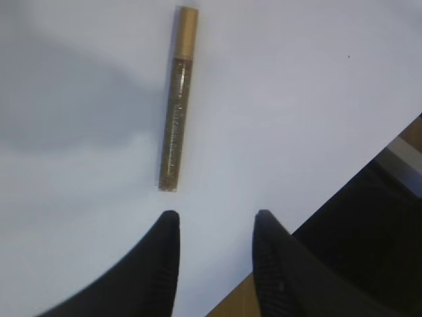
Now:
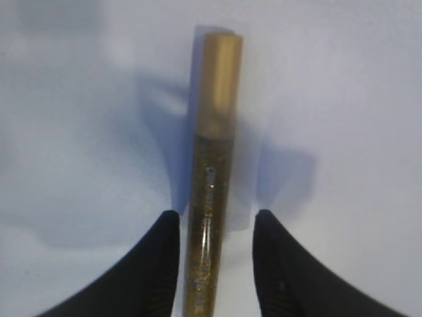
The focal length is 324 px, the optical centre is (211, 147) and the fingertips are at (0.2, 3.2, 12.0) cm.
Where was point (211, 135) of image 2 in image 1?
[182, 56]
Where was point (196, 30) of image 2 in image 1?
[175, 7]
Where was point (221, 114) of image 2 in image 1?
[187, 46]
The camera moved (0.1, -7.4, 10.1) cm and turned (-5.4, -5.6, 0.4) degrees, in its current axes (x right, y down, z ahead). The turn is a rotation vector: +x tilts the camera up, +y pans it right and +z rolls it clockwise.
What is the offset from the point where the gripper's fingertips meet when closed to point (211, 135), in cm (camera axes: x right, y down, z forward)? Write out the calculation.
Match in image 1: (182, 56)
Lens distortion: small
Without the rotation = (182, 56) rotated by (5.4, 5.6, -0.4) degrees = (213, 23)
Disparity in y = 23 - 135 = -112 px
Pixels from centre = 23 - 147 = -124 px
Depth = (focal length * move down - pixels from centre * move ahead) / disparity = (324 * (-7.4) - (-124) * 10.1) / (-112) = (-2397.6 - (-1252.4)) / (-112) = -1145.2 / (-112) = 10.2 cm
Right of the camera = (x - centre x) * depth / focal length = (211 - 211) * 10.2 / 324 = 0.0 cm
Down from the camera = (y - centre y) * depth / focal length = (135 - 147) * 10.2 / 324 = -0.4 cm
From the fingertips = (right, down, depth) - fingertips = (0.0, -0.4, 10.2) - (0.2, 3.2, 12.0) = (-0.2, -3.6, -1.8) cm
Would closing now pinch that exact spot? no
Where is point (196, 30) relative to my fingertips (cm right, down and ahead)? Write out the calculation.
Match in image 1: (175, 7)
Lens distortion: small
Without the rotation = (175, 7) rotated by (5.4, 5.6, -0.4) degrees = (205, -30)
Disparity in y = -30 - 30 = -60 px
Pixels from centre = -30 - 147 = -177 px
Depth = (focal length * move down - pixels from centre * move ahead) / disparity = (324 * (-7.4) - (-177) * 10.1) / (-60) = (-2397.6 - (-1787.7)) / (-60) = -609.9 / (-60) = 10.2 cm
Right of the camera = (x - centre x) * depth / focal length = (196 - 211) * 10.2 / 324 = -0.5 cm
Down from the camera = (y - centre y) * depth / focal length = (30 - 147) * 10.2 / 324 = -3.7 cm
From the fingertips = (right, down, depth) - fingertips = (-0.5, -3.7, 10.2) - (0.2, 3.2, 12.0) = (-0.7, -6.9, -1.8) cm
Would closing now pinch that exact spot? no
